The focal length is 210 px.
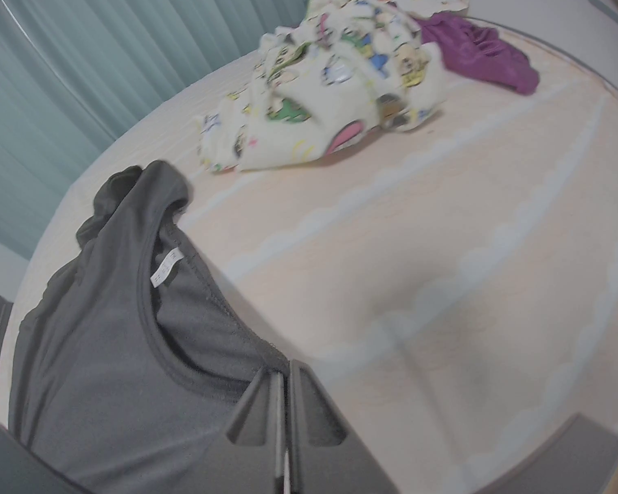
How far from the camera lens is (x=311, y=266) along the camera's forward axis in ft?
0.38

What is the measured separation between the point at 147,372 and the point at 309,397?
0.10m

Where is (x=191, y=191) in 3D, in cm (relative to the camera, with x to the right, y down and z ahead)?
(-11.5, -5.7, 18.6)

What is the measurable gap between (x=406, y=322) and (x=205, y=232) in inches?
5.72

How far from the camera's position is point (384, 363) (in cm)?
8.3

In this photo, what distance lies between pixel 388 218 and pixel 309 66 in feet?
0.44

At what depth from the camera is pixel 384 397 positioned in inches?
2.96

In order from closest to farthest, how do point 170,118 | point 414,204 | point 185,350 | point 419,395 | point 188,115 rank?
point 419,395
point 185,350
point 414,204
point 188,115
point 170,118

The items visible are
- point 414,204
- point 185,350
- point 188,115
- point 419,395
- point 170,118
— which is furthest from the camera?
point 170,118

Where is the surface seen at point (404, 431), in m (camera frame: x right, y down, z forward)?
(0.042, 0.074, 0.066)

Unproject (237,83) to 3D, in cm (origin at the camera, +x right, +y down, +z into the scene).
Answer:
(-15.1, -38.0, 39.8)

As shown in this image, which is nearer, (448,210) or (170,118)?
(448,210)

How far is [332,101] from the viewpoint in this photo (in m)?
0.12

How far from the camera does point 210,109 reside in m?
0.34

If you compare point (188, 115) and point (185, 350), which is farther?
point (188, 115)

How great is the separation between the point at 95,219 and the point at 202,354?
0.26 meters

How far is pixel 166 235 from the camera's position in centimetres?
13.5

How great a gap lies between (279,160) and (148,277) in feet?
0.42

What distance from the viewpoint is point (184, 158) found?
0.785 feet

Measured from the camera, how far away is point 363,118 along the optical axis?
0.13 metres

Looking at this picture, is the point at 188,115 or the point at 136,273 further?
the point at 188,115

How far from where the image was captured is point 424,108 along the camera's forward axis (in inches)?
5.36

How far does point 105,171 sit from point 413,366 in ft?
2.52
